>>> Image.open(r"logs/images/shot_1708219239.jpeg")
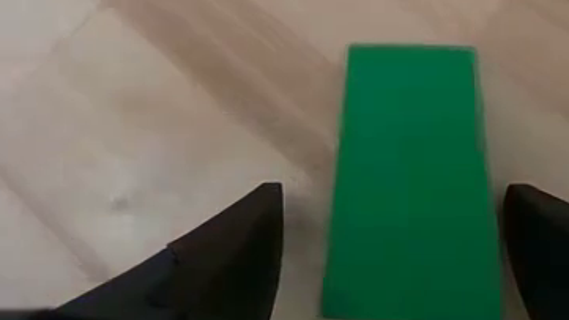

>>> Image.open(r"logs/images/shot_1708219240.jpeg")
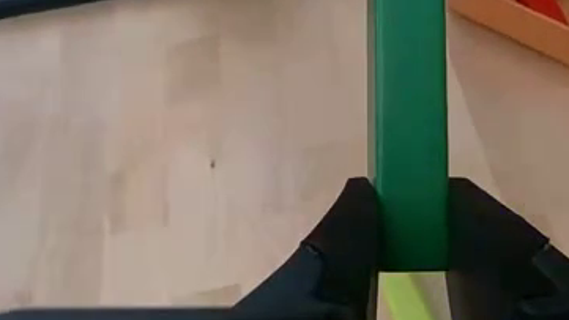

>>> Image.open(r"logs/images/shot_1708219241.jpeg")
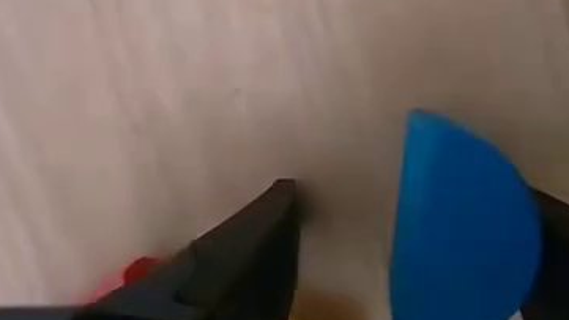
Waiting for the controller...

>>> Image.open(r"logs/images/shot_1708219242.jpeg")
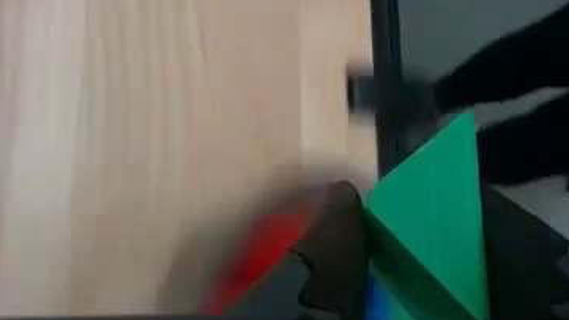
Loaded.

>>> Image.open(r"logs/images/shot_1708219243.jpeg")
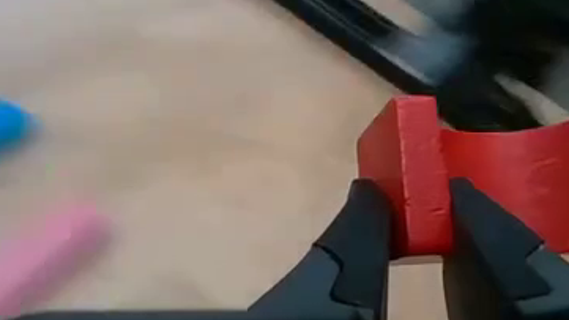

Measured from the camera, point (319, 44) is 48.9 centimeters away.
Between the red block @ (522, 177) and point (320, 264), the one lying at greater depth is the red block @ (522, 177).
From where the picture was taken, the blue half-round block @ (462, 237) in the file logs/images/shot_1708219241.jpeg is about 7.8 centimeters away.
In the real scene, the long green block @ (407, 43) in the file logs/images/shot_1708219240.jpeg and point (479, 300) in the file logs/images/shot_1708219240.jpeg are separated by 5.2 centimeters, point to point.
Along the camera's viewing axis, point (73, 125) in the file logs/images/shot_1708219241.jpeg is 10.7 centimeters out.
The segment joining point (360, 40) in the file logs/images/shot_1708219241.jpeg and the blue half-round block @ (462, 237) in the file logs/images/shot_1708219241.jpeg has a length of 4.1 centimeters.
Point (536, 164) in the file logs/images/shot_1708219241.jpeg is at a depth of 9.3 centimeters.
